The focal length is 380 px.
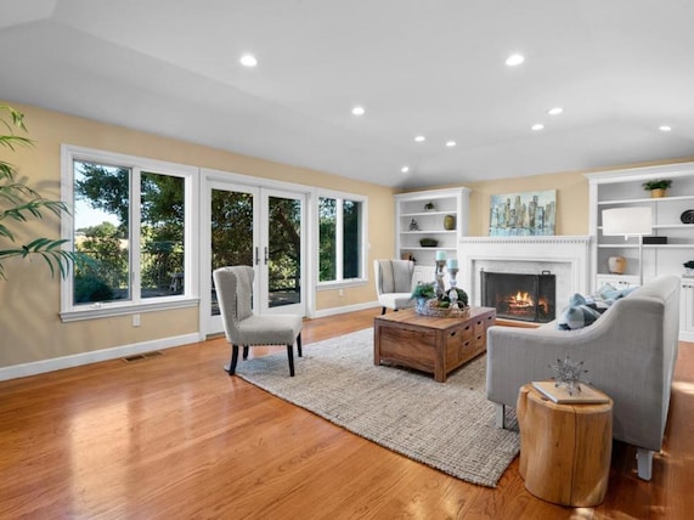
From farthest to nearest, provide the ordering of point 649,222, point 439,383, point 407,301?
point 407,301, point 649,222, point 439,383

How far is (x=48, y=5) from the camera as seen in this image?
2342 mm

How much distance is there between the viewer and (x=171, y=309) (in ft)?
14.5

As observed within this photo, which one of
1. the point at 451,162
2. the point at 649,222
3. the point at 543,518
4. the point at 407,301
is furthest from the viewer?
the point at 451,162

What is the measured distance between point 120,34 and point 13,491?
2876mm

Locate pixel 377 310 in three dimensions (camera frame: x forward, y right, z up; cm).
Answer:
(710, 55, -92)

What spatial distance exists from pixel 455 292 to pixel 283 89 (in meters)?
2.64

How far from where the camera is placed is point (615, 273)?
5.49 m

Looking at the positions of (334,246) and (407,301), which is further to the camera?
(334,246)

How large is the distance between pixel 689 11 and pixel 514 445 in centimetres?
263

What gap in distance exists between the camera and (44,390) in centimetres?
301

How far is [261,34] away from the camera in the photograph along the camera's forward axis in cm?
270

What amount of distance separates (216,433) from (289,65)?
2857 mm

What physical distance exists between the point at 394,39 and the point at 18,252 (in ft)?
10.5

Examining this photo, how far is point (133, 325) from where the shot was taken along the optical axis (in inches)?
161

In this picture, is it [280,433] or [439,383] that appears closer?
[280,433]

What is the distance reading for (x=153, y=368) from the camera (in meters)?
3.60

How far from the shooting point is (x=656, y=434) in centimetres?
192

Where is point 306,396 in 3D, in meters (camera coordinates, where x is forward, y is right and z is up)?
(2.95, -0.31, -1.05)

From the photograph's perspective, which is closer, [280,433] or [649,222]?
[280,433]

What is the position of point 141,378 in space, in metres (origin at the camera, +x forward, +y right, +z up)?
(3.33, -1.82, -1.05)

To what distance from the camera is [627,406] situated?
1997 mm

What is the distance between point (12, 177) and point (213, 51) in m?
2.08
